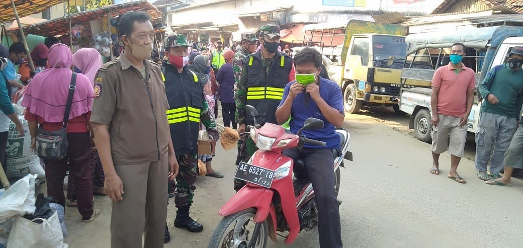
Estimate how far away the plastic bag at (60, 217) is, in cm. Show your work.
Opposite edges: (51, 202), (66, 237)
True size ≈ 34.1 cm
Size in the image = sqrt((66 - 51)^2 + (237 - 202)^2) = 38 px
Focal length ≈ 350 px
Distance = focal length * true size / size in the image = 350 * 34.1 / 38 = 314.1 cm
